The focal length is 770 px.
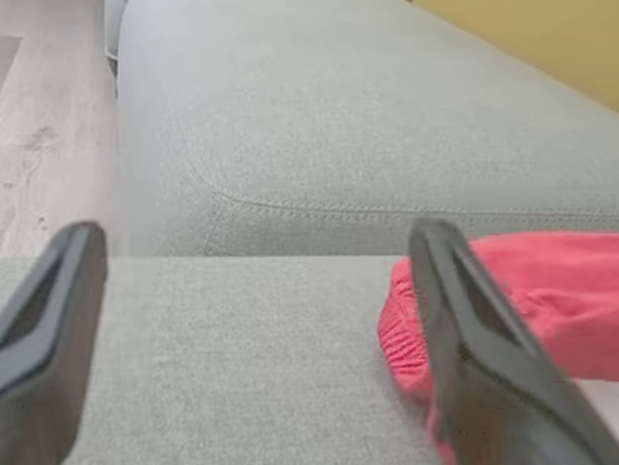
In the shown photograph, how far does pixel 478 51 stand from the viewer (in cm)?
108.5

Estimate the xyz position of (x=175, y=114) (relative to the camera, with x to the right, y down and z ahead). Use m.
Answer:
(-0.129, -0.114, 0.734)

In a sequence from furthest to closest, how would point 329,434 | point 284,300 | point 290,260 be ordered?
point 290,260 → point 284,300 → point 329,434

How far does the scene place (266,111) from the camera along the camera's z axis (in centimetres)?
69.7

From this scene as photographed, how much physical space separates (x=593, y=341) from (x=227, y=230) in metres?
0.371

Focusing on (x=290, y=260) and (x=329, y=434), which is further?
(x=290, y=260)

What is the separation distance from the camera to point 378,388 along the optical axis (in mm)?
318

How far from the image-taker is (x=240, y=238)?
1.896 ft

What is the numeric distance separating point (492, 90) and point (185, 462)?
676mm

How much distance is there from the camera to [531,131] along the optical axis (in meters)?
0.731

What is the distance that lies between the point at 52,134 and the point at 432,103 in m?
0.977

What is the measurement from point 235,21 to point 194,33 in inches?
2.95

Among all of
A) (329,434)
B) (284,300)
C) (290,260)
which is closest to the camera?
(329,434)

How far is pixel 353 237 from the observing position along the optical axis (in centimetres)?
59.1

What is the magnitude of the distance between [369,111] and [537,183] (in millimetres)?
162

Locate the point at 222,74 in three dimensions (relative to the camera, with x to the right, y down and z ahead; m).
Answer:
(-0.090, -0.165, 0.794)

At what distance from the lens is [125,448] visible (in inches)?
10.30

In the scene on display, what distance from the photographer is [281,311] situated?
0.364 metres

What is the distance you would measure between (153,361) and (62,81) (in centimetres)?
166.8

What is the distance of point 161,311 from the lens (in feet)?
1.142

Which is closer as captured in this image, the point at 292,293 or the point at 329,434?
the point at 329,434

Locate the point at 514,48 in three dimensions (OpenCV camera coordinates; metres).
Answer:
(0.325, -0.294, 1.233)
